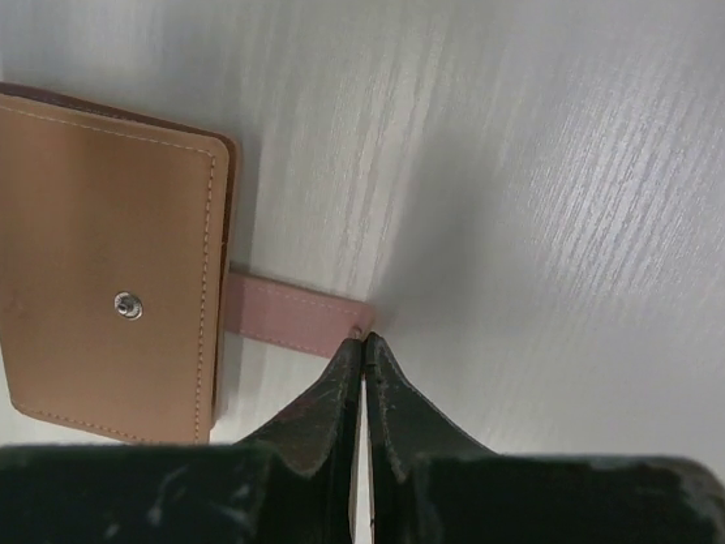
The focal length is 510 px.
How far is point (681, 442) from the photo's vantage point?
0.145m

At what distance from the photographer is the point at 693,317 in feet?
0.431

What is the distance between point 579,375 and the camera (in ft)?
0.476

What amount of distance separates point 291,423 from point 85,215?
0.322 feet

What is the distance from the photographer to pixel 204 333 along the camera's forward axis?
154 mm

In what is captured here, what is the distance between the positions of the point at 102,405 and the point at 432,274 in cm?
11.8

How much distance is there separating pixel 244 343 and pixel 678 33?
145 mm

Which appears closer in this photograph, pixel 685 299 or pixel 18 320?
pixel 685 299

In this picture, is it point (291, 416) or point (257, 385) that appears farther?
point (257, 385)

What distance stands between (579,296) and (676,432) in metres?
0.052

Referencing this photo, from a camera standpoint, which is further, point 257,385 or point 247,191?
point 257,385

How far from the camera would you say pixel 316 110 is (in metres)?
0.136

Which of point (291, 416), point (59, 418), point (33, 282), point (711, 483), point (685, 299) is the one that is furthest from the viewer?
point (59, 418)

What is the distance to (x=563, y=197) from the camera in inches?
5.08

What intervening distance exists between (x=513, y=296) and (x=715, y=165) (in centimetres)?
5.8

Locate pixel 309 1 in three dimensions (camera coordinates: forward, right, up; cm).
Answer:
(12.7, -1.3, 6.7)

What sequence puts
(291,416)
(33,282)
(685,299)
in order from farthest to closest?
(33,282)
(685,299)
(291,416)

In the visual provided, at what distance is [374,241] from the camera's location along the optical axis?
0.146 m

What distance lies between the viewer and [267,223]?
0.151m

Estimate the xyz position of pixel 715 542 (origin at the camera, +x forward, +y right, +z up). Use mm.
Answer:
(30, 21, -16)

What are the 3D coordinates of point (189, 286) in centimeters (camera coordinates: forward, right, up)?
(14.9, -5.0, -0.4)

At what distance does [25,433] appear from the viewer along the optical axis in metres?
0.212

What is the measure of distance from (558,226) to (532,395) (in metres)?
0.053
